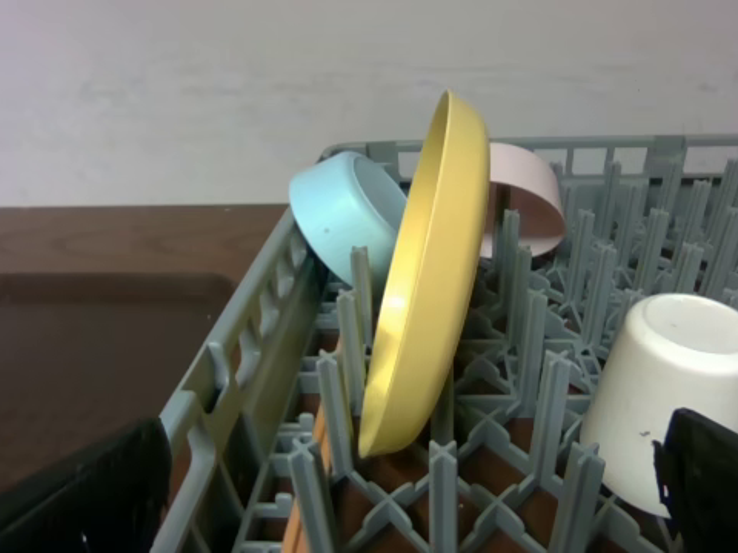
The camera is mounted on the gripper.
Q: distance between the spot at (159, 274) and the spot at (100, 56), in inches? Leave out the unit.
10.6

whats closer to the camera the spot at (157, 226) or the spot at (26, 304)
spot at (26, 304)

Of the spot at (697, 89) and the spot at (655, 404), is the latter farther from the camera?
no

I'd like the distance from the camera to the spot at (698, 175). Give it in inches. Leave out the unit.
18.6

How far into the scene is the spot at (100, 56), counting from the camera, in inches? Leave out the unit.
22.3

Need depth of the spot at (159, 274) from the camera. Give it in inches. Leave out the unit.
19.3

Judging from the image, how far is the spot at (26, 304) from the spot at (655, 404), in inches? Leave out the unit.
20.0

